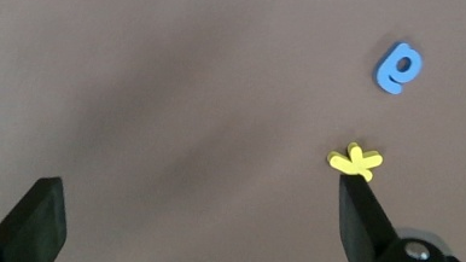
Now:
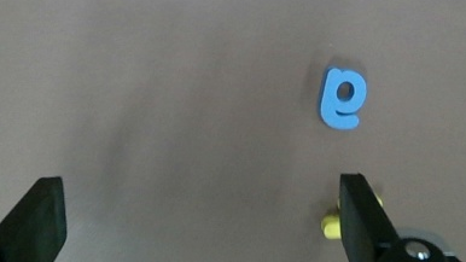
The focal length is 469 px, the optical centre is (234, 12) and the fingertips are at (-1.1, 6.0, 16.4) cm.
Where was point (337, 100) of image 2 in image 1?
[394, 68]
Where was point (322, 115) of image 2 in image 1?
[378, 74]
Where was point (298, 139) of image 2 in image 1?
[348, 87]
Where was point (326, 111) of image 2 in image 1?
[382, 73]
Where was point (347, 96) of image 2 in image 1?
[403, 68]
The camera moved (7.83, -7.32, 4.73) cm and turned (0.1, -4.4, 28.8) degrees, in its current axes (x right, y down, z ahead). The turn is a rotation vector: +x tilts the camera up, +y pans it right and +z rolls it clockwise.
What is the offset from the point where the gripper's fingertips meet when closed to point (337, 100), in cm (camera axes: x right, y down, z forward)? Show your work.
Same point in image 1: (394, 68)
Lens distortion: small
Corrected for the turn = (394, 68) rotated by (-0.1, 4.4, -28.8) degrees = (442, -25)
Parallax in y = -25 - 100 = -125 px
Pixels from centre = -25 - 12 = -37 px
Depth = (focal length * move down - pixels from centre * move ahead) / parallax = (469 * (-7.32) - (-37) * 4.73) / (-125) = (-3433.08 - (-175.01)) / (-125) = -3258.07 / (-125) = 26.1 cm
Right of the camera = (x - centre x) * depth / focal length = (337 - 234) * 26.1 / 469 = 5.7 cm
Down from the camera = (y - centre y) * depth / focal length = (100 - 12) * 26.1 / 469 = 4.9 cm
Offset = (right, down, depth) - fingertips = (5.7, 4.9, 26.1) - (-1.1, 6.0, 16.4) = (6.8, -1.1, 9.7) cm
Between the fingers? no
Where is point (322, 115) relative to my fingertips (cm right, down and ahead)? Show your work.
Same point in image 1: (378, 74)
Lens distortion: small
Corrected for the turn = (378, 74) rotated by (-0.1, 4.4, -28.8) degrees = (430, -12)
Parallax in y = -12 - 115 = -127 px
Pixels from centre = -12 - 12 = -24 px
Depth = (focal length * move down - pixels from centre * move ahead) / parallax = (469 * (-7.32) - (-24) * 4.73) / (-127) = (-3433.08 - (-113.52)) / (-127) = -3319.56 / (-127) = 26.1 cm
Right of the camera = (x - centre x) * depth / focal length = (322 - 234) * 26.1 / 469 = 4.9 cm
Down from the camera = (y - centre y) * depth / focal length = (115 - 12) * 26.1 / 469 = 5.7 cm
Offset = (right, down, depth) - fingertips = (4.9, 5.7, 26.1) - (-1.1, 6.0, 16.4) = (6.0, -0.3, 9.7) cm
Between the fingers? no
